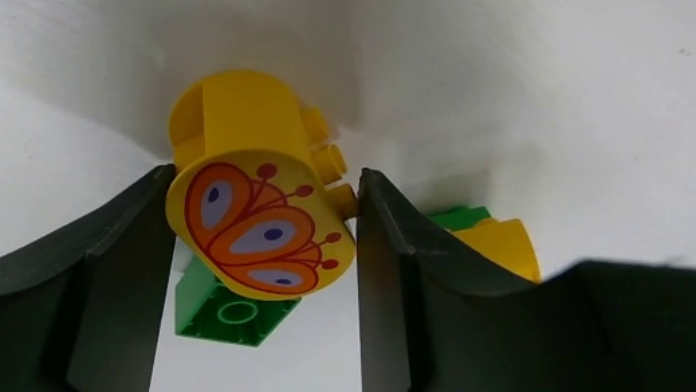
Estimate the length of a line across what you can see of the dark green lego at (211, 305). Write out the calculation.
Actual size ≈ 3.5 cm
Edges: (175, 291), (271, 330)
Apparent size = √((271 - 175)² + (330 - 291)²) = 104 px
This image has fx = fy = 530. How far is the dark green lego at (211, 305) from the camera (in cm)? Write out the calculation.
Depth = focal length · actual size / apparent size = 530 · 3.5 / 104 = 17.8 cm
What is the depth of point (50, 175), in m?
0.153
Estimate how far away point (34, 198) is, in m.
0.157
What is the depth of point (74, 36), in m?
0.127
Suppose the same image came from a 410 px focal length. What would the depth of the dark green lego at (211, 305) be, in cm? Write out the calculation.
Depth = focal length · actual size / apparent size = 410 · 3.5 / 104 = 13.8 cm
